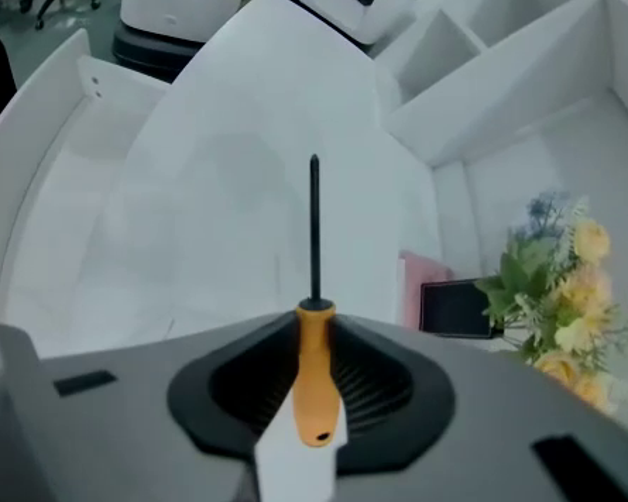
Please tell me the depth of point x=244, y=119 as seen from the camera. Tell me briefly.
The depth at point x=244, y=119 is 0.233 m.
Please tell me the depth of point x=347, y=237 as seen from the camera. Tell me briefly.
The depth at point x=347, y=237 is 0.300 m.
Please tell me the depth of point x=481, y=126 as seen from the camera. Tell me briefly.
The depth at point x=481, y=126 is 0.342 m.
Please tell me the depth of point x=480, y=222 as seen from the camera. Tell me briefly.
The depth at point x=480, y=222 is 0.413 m.
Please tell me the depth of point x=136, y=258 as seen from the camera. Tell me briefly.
The depth at point x=136, y=258 is 0.163 m.
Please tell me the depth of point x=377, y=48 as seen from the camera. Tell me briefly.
The depth at point x=377, y=48 is 0.717 m.
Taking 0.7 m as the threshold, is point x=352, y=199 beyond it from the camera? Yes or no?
No
